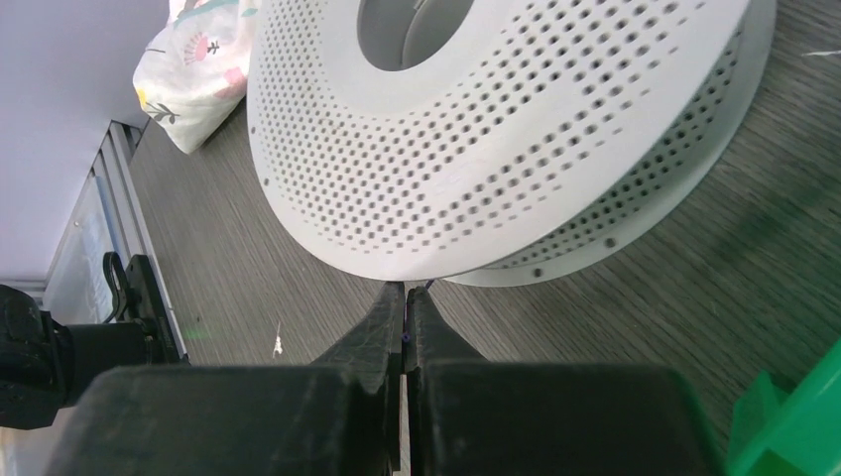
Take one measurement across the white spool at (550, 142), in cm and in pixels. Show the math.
Actual span ≈ 17.9 cm
Edge pixels: (252, 142), (726, 142)
Span in the image = 726 − 252 = 474 px
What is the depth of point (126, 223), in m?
0.453
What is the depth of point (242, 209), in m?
0.318
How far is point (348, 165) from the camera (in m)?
0.151
